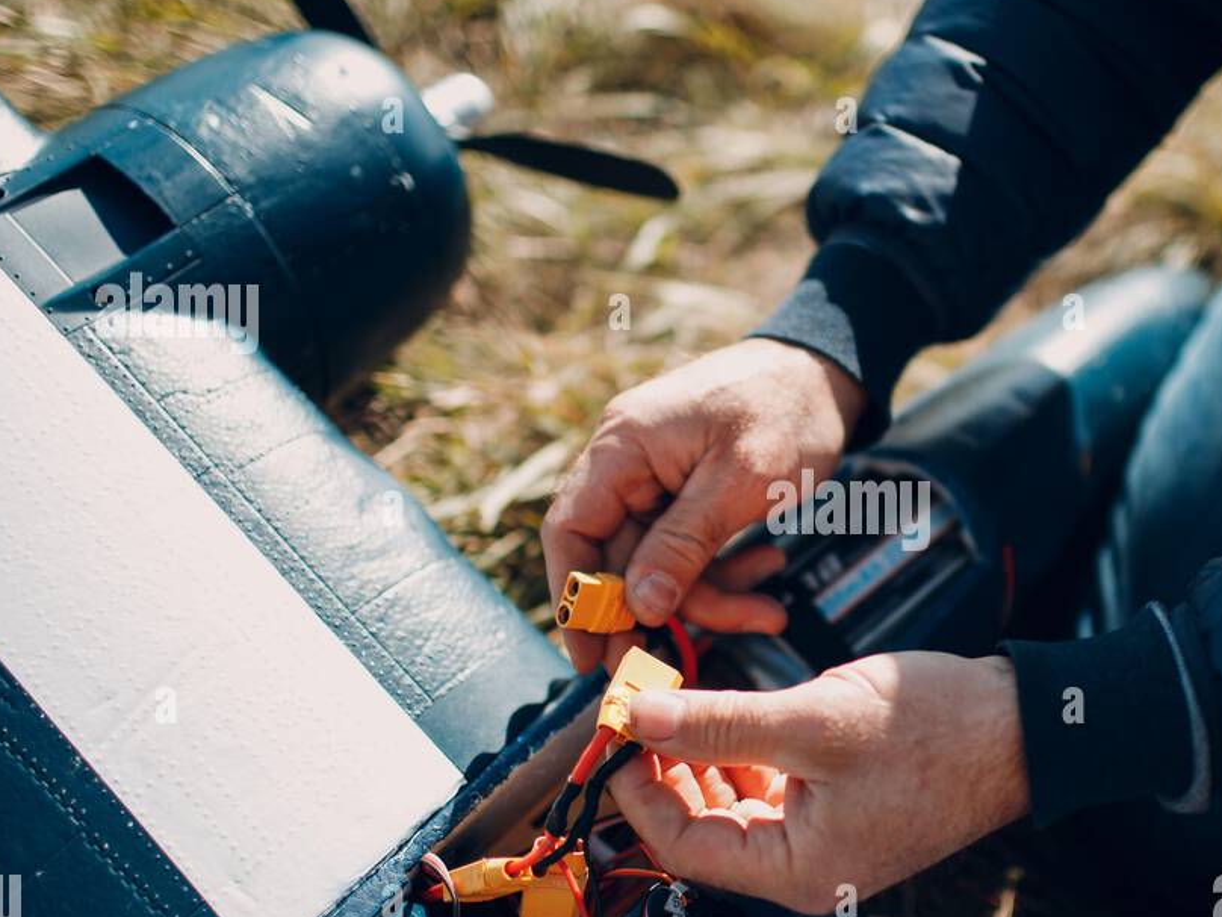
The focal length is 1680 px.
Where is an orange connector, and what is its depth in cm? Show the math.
Position in the image: (531, 887)
Edges: (449, 873), (573, 902)
Apparent size = √((573 − 449)² + (902 − 873)²) = 127 px
Real size ≈ 3.8 cm
Depth = focal length × real size ÷ apparent size = 1680 × 3.8 ÷ 127 = 50.3 cm
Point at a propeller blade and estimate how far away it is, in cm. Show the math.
Position in the image: (575, 164)
Edges: (462, 139), (676, 186)
Apparent size = √((676 − 462)² + (186 − 139)²) = 219 px
Real size ≈ 10.3 cm
Depth = focal length × real size ÷ apparent size = 1680 × 10.3 ÷ 219 = 79.0 cm
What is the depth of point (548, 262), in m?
0.967
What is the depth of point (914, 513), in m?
0.650
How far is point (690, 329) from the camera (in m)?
0.944
